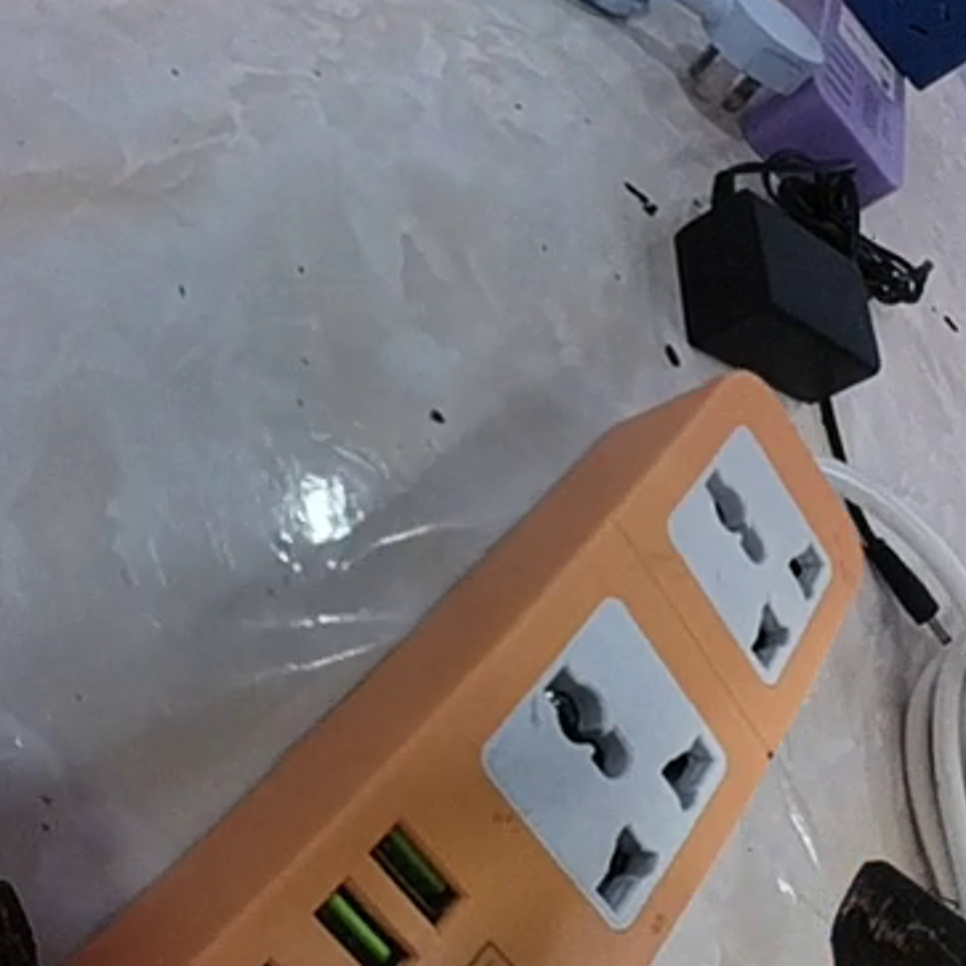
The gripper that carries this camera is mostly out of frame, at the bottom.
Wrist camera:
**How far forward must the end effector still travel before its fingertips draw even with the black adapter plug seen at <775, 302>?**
13.1 centimetres

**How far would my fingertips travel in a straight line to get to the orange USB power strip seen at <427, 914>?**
0.3 centimetres

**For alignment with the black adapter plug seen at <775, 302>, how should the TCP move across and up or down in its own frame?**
right: 7.8 centimetres, up: 3.4 centimetres

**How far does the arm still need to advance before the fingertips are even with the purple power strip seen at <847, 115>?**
21.4 centimetres

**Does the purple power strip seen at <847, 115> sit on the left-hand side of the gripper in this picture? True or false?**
false

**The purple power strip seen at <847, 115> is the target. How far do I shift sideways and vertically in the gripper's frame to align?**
right: 13.1 centimetres, up: 7.3 centimetres

